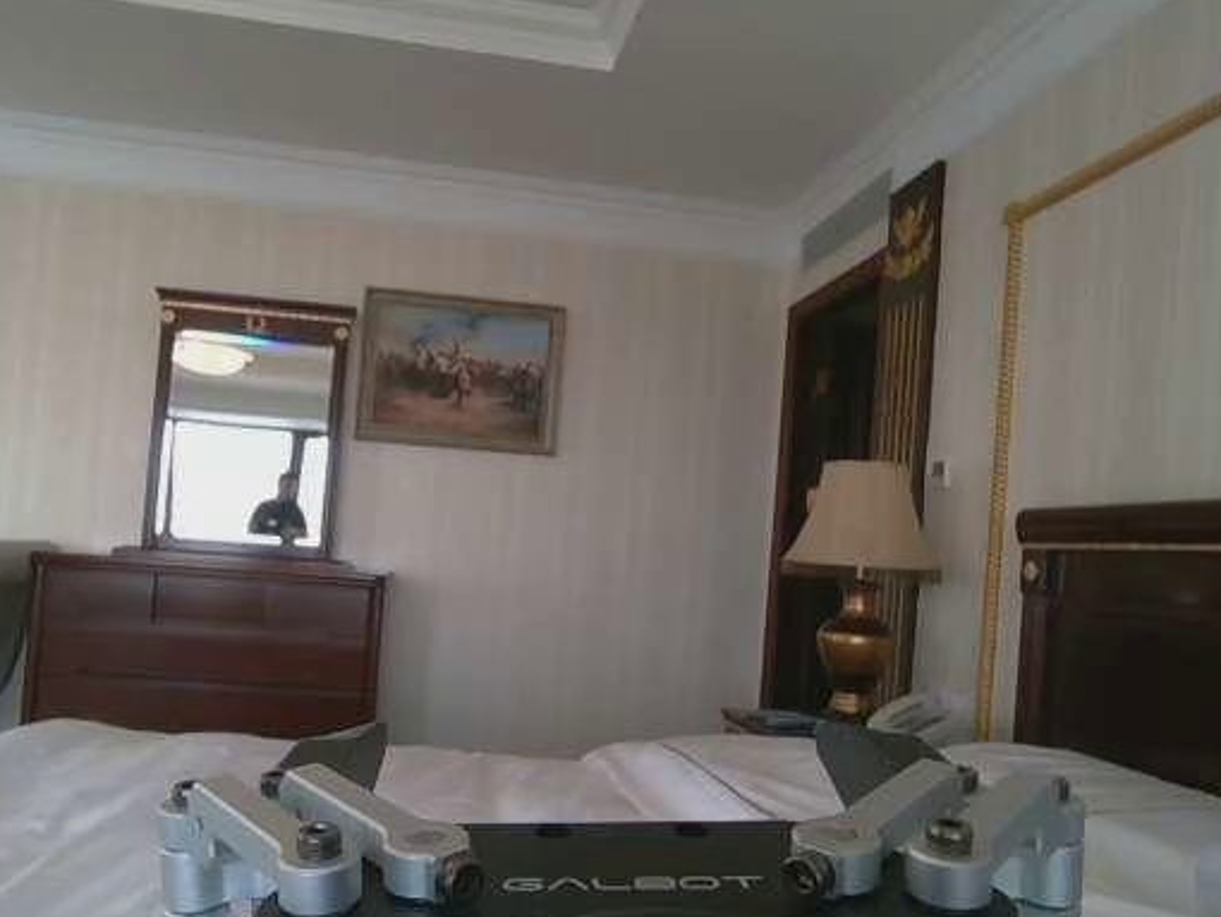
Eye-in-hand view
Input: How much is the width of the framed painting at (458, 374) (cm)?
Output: 77 centimetres
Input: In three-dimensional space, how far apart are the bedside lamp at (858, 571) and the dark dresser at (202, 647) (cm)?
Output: 210 centimetres
